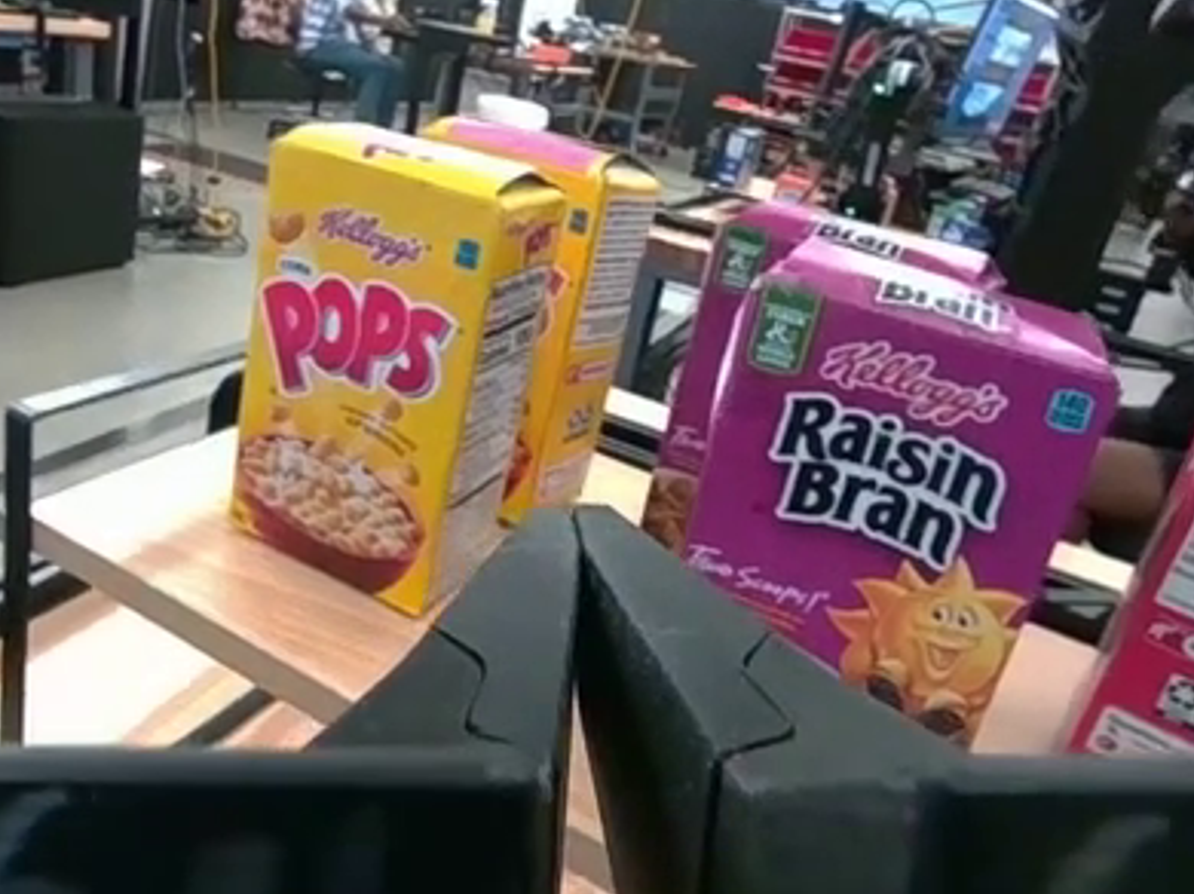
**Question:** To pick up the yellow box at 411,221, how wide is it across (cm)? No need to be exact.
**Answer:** 8

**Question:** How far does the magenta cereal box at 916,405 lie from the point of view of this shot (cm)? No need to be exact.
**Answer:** 21

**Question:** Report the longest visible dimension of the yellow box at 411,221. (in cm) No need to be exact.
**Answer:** 13

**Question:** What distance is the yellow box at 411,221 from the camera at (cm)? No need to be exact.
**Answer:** 26

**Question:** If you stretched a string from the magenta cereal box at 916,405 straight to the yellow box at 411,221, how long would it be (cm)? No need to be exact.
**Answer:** 13

